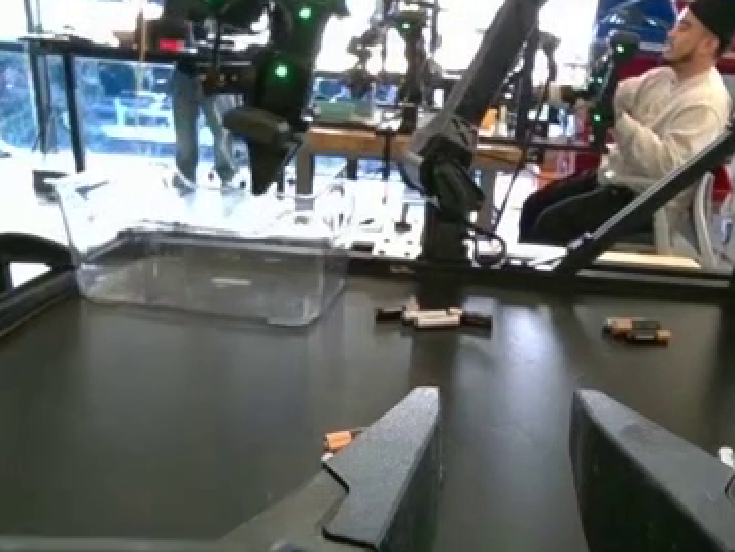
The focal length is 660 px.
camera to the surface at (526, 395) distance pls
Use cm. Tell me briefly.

The camera is separated from the surface at (526, 395) by 54.3 cm.

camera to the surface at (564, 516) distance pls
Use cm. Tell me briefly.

The camera is separated from the surface at (564, 516) by 39.9 cm.

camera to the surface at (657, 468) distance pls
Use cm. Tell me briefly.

The camera is separated from the surface at (657, 468) by 7.1 cm.

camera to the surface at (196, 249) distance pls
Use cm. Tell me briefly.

The camera is separated from the surface at (196, 249) by 66.2 cm.

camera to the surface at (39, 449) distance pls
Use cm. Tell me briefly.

The camera is separated from the surface at (39, 449) by 44.8 cm.

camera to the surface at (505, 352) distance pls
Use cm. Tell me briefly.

The camera is separated from the surface at (505, 352) by 61.8 cm.

